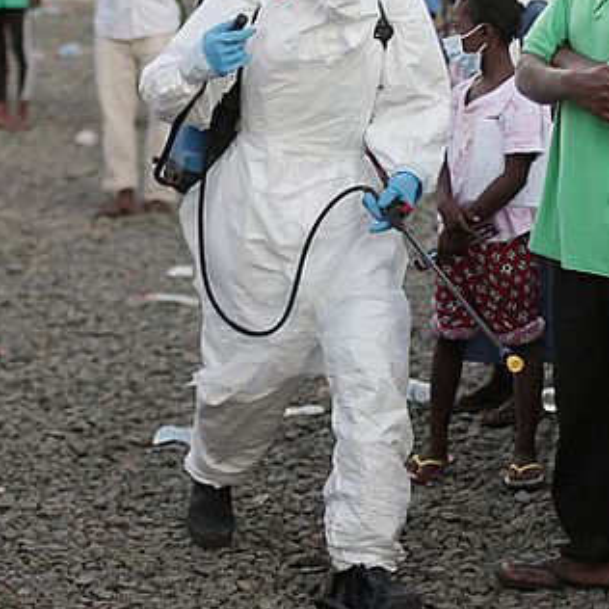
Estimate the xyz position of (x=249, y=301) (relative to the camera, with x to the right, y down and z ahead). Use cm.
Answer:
(-15, -1, 517)

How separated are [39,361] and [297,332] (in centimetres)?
308

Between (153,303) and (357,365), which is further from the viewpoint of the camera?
(153,303)

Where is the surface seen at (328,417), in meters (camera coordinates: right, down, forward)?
(0.09, 0.43, 6.99)

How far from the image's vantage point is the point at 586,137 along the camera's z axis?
4.83 m

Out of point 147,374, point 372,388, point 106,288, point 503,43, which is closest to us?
point 372,388

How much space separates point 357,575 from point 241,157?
1.47m

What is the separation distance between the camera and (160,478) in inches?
250

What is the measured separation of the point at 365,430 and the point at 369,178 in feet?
2.57

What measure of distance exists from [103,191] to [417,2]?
6762 millimetres

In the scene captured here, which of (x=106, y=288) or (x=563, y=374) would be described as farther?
(x=106, y=288)

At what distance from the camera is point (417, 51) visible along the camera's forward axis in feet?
17.1

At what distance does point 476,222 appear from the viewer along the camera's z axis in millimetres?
6046

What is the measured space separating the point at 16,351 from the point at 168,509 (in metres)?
2.34

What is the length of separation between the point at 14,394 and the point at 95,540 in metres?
1.83

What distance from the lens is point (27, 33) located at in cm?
1407

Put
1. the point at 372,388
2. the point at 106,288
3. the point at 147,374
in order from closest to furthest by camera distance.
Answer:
the point at 372,388 → the point at 147,374 → the point at 106,288

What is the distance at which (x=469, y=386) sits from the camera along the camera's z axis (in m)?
7.25

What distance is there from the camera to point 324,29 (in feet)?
16.7

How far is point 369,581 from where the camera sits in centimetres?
426

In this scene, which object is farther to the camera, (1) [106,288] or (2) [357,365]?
(1) [106,288]

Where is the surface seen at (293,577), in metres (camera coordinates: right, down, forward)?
(-0.03, 0.80, 5.42)

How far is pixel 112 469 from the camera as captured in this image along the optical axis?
6.48 meters
